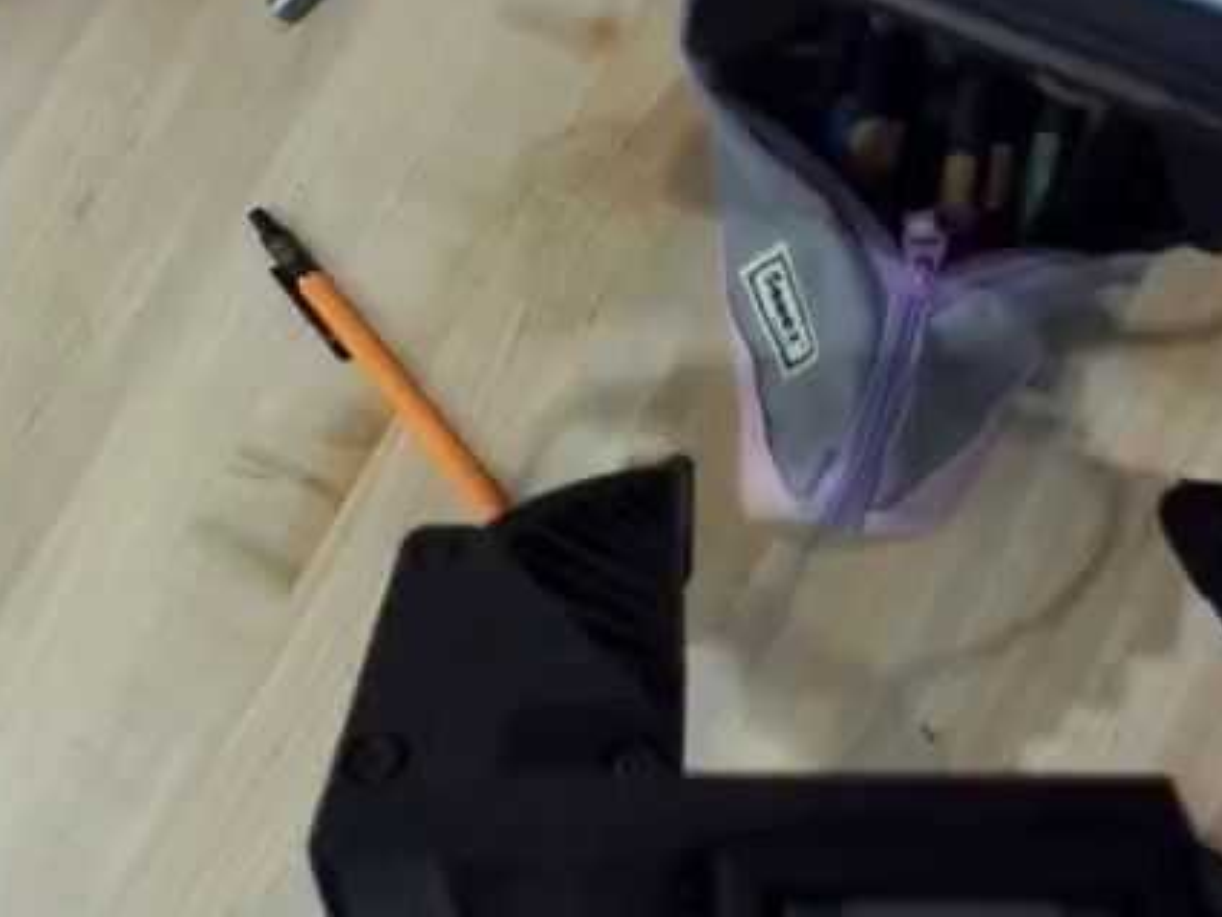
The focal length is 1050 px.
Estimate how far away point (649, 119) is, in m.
0.39
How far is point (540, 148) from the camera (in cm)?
38.8
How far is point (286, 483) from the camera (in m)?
0.39
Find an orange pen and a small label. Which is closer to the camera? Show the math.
Orange pen: at (353, 341), depth ≈ 38.1 cm
Small label: at (770, 281), depth ≈ 31.9 cm
Comparison: 31.9 < 38.1
Closer to the camera: small label
